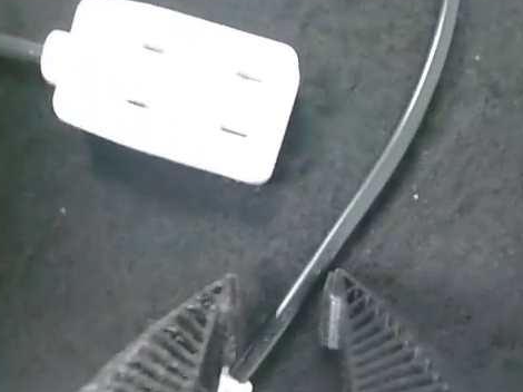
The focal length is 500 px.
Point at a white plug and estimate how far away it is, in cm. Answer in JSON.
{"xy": [180, 88], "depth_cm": 10.1}
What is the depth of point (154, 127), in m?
0.10
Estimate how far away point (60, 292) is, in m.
0.13
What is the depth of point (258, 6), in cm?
12.1
